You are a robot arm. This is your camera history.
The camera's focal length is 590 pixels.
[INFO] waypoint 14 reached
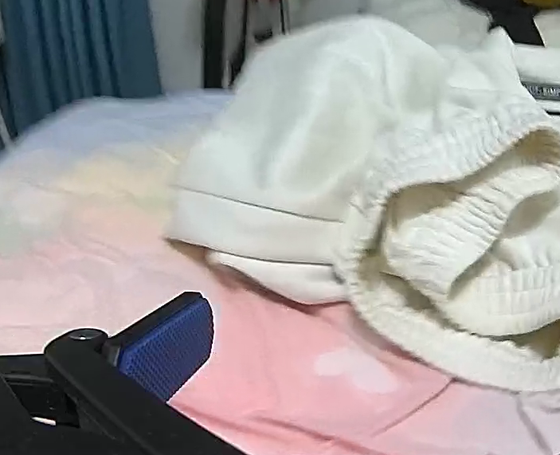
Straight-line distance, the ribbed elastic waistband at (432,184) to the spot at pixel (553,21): 0.948 m.
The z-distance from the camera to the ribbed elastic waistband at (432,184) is 0.382 m.
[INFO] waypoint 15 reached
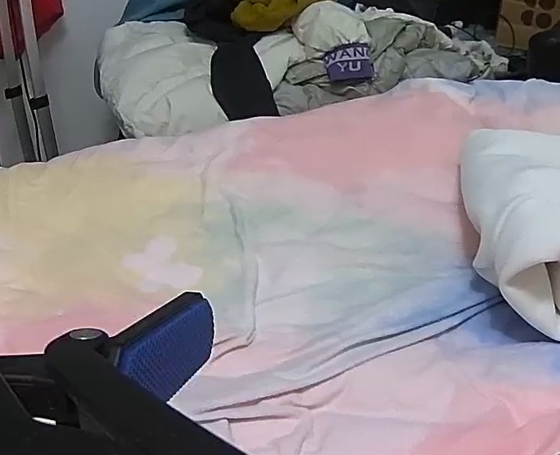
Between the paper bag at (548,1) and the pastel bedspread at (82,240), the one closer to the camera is the pastel bedspread.
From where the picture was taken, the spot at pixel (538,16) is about 1.623 m away.
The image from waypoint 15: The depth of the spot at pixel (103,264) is 0.556 m.
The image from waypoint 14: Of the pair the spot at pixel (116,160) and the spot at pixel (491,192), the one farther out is the spot at pixel (116,160).
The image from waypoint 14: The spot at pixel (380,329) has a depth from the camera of 0.350 m.
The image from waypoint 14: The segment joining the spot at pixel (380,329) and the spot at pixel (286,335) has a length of 0.071 m.
